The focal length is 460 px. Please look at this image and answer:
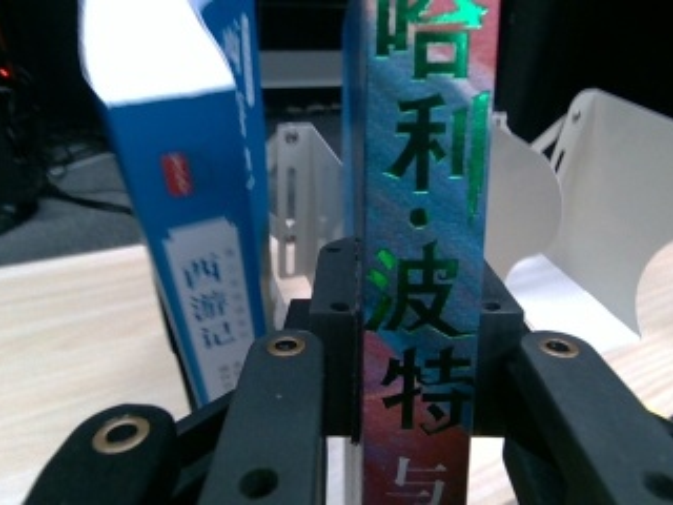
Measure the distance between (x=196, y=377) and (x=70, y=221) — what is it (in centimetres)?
155.7

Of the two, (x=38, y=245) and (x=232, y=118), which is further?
(x=38, y=245)

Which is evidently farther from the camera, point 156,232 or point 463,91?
point 156,232

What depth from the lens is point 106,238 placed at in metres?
1.43

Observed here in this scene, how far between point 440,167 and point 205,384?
0.13 metres

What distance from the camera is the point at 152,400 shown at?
31.4cm

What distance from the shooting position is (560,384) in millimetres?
64

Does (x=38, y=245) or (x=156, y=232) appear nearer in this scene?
(x=156, y=232)

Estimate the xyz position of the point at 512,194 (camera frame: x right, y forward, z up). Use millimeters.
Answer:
(135, 344, 44)

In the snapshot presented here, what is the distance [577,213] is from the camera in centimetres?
42.2

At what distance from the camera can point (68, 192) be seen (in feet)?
5.30

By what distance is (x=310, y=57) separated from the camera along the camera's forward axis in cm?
193.2

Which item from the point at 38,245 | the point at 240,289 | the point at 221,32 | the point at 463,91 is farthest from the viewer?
the point at 38,245

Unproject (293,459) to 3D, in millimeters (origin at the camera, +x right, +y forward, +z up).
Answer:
(-5, 52, -24)

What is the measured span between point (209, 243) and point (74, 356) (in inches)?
10.79

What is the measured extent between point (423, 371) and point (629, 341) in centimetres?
39.9

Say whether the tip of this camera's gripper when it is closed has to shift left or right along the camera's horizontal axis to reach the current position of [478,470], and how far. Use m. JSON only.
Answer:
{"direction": "right", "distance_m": 0.076}

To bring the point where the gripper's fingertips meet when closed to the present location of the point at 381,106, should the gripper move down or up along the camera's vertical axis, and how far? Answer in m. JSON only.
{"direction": "up", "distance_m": 0.028}

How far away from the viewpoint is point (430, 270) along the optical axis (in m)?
0.07

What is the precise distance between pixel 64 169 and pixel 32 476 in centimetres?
172.6

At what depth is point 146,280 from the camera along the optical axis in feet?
1.34

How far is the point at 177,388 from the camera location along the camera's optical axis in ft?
1.06

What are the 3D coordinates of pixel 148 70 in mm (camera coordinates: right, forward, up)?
(-44, 108, 42)

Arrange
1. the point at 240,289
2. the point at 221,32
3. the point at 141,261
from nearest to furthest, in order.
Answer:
the point at 240,289 < the point at 221,32 < the point at 141,261

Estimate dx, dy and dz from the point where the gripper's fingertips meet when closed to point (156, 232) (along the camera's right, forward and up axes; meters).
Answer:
(-0.061, 0.006, 0.013)

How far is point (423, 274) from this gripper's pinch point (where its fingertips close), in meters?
0.04

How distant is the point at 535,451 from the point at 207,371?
0.12 meters
